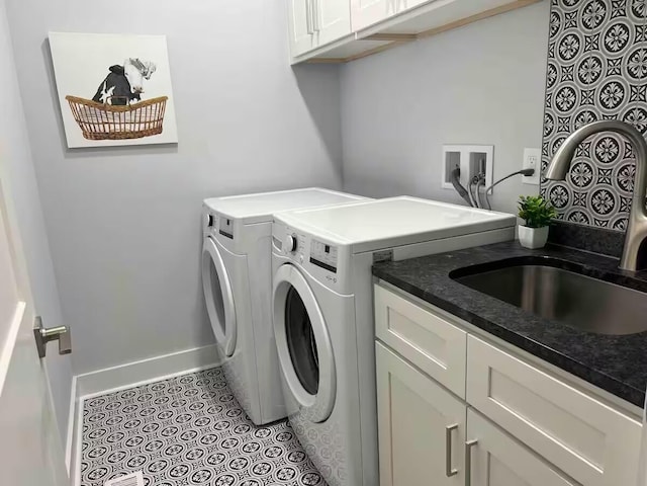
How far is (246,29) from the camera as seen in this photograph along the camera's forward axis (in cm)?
239

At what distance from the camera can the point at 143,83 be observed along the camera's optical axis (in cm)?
223

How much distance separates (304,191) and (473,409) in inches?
65.9

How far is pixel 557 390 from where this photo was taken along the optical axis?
0.83 metres

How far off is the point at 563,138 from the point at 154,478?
1866 millimetres

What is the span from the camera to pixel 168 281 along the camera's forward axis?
2.49 metres

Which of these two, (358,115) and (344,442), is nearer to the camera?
(344,442)

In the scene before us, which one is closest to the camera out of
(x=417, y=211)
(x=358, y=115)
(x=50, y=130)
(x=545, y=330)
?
(x=545, y=330)

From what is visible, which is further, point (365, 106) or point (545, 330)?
point (365, 106)

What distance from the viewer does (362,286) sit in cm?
135

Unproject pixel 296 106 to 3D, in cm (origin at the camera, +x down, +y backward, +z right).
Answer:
(-74, -258, -14)

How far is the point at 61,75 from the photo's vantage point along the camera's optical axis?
2.09 meters

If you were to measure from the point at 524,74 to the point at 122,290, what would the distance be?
6.66 ft

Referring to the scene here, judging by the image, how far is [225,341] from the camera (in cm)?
219

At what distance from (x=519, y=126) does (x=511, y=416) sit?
1.02 metres

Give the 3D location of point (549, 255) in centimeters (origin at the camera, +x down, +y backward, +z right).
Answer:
(4, -139, 66)

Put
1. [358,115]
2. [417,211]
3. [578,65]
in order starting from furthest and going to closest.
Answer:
[358,115] → [417,211] → [578,65]

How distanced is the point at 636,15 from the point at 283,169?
1.74 metres

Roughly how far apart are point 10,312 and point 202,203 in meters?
1.75

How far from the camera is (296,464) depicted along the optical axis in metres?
1.86

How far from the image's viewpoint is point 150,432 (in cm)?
210

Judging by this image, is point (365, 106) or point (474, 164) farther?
point (365, 106)

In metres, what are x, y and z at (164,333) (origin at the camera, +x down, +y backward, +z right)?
(0.48, -2.54, -0.85)
